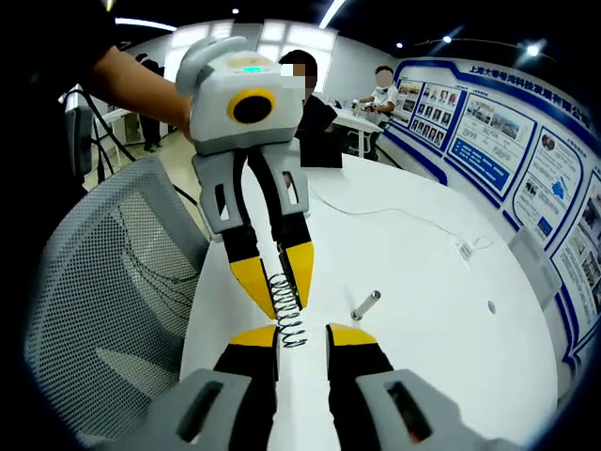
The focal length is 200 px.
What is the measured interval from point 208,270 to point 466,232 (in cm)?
74.4

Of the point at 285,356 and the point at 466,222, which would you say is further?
the point at 466,222

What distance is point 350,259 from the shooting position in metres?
0.322

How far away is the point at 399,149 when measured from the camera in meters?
3.397

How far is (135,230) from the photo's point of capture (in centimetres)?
17.4

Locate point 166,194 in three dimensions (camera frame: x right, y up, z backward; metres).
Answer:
(-0.177, 0.050, -0.208)

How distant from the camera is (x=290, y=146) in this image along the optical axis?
14.5cm

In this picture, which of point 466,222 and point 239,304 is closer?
point 239,304

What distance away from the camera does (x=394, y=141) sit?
353.1 cm

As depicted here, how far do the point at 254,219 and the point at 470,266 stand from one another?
21.48 inches

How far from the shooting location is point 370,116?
7.606 ft

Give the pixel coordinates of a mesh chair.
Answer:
(123,301)

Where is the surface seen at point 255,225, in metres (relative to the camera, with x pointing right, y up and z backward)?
(-0.084, 0.014, -0.338)

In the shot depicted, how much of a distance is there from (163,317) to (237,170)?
0.218 meters

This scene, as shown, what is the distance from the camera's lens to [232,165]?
131mm

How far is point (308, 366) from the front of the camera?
0.605 feet

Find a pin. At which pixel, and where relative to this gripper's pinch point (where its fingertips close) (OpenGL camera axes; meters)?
(365, 304), offset (0.070, -0.025, -0.093)

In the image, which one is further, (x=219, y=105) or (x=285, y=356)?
(x=285, y=356)

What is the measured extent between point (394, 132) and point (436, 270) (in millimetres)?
4204
